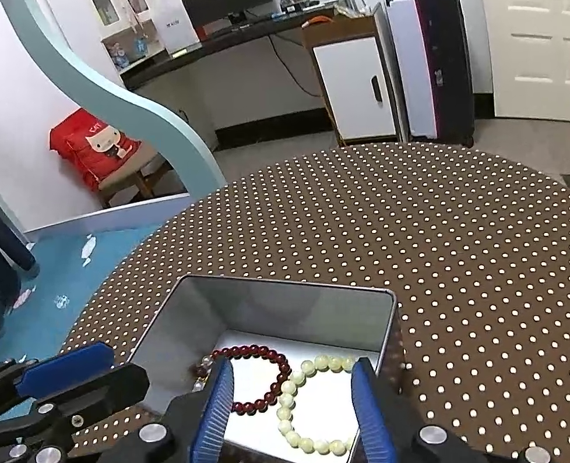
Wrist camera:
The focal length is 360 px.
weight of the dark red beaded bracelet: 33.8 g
Q: How far does the spot at pixel [79, 296] lie from the point of view of this shot? Give it in millimeters.
A: about 904 mm
Q: depth of the silver metal box at [280, 306]
Give it in millimeters.
A: about 219 mm
Q: How far is the round brown dotted table at [496, 276] from where the picture was taken? Give it in millimeters.
A: about 231 mm
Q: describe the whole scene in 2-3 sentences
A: A gripper with blue fingers reaches toward an open grey box with two beaded bracelets inside, on a brown table covered in light dots. Behind it is a room with a white-fronted cabinet, a dark desk or counter and a white door. On the left, a red cushion or bag with a cartoon cat-like face sits on a chair, near a curved light blue frame.
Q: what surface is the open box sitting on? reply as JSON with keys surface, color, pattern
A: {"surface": "table", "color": "brown", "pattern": "white polka dots"}
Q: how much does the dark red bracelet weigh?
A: 33.8 g
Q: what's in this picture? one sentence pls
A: A gripper is positioned over an open grey box holding a dark red beaded bracelet and a pale green one, on a brown polka-dot surface.
Q: For my depth test, please say which of the spot at pixel [377, 138] and the spot at pixel [228, 106] is the farther object.
A: the spot at pixel [228, 106]
